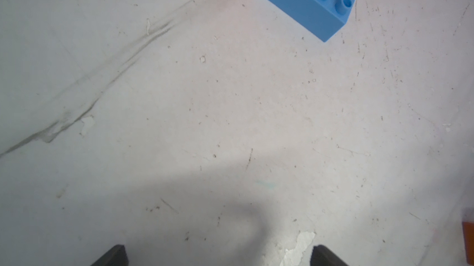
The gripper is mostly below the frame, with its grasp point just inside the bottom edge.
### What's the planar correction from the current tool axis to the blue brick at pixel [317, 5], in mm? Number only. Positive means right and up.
(+65, +112)

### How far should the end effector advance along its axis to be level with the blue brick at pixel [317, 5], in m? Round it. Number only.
0.09

